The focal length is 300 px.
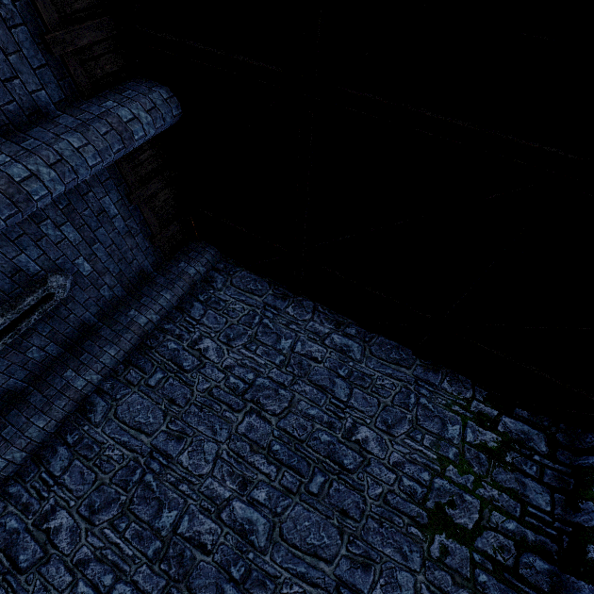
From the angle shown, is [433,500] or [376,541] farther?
[433,500]

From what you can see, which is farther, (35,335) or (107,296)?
(107,296)

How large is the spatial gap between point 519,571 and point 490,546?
0.42 meters

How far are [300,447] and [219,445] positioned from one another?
1.41m

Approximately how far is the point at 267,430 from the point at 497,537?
12.9 feet

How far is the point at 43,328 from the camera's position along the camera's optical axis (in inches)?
202

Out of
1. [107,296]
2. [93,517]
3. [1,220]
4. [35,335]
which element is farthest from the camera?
[107,296]

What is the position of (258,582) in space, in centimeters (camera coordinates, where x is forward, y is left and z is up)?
(431, 55, -408)

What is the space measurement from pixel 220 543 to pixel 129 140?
19.6 feet

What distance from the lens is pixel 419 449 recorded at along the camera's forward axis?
5311 mm

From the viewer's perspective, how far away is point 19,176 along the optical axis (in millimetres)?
3316

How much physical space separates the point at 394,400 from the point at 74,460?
224 inches

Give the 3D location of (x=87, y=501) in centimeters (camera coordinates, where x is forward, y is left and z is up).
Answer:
(476, 332, -323)

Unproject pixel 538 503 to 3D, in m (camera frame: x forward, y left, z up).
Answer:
(4.88, -3.91, -3.35)

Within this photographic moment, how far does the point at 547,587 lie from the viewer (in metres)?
4.28

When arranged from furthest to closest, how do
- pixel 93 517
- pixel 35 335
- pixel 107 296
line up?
pixel 107 296 > pixel 35 335 > pixel 93 517

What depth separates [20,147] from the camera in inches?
137

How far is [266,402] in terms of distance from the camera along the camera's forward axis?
567 cm

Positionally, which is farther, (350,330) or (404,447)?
(350,330)

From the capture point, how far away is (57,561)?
14.3 ft

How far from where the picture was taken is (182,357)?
20.0ft

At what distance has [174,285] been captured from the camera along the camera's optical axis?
21.8 ft

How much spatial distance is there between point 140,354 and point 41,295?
198 centimetres
